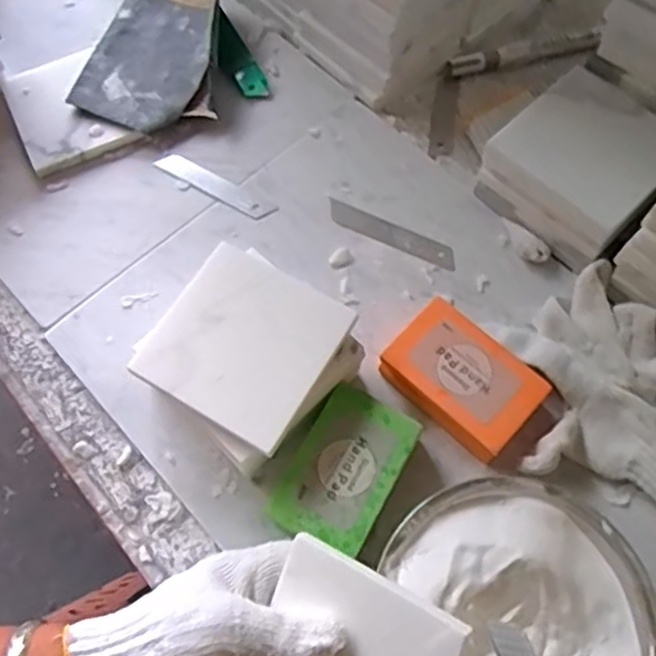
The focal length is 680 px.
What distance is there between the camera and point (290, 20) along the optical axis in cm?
57.7

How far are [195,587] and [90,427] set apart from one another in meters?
0.156

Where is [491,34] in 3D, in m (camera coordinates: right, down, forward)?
(0.143, -0.258, 0.592)

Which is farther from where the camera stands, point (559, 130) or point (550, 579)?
point (559, 130)

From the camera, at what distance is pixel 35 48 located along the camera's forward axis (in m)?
0.575

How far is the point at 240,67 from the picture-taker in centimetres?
55.2

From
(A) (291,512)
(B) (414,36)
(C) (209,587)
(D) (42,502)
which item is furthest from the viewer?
(D) (42,502)

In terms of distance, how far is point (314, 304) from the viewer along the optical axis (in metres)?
0.408

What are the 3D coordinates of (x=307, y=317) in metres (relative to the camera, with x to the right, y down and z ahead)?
(-0.012, -0.006, 0.406)

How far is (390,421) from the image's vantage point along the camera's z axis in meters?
0.412

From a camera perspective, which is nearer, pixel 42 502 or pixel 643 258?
pixel 643 258

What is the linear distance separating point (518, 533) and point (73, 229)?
375mm

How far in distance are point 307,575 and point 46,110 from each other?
0.412 m

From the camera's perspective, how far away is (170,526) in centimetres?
42.8

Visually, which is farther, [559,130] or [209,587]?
[559,130]

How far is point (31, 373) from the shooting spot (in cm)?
47.4

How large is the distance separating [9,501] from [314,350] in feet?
3.543

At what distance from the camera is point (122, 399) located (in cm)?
45.3

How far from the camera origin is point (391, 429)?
1.342 ft

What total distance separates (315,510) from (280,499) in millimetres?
21

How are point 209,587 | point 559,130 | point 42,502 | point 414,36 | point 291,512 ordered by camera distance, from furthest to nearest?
point 42,502, point 414,36, point 559,130, point 291,512, point 209,587

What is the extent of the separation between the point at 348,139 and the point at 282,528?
311mm

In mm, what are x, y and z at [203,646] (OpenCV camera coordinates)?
(-60, 154, 327)
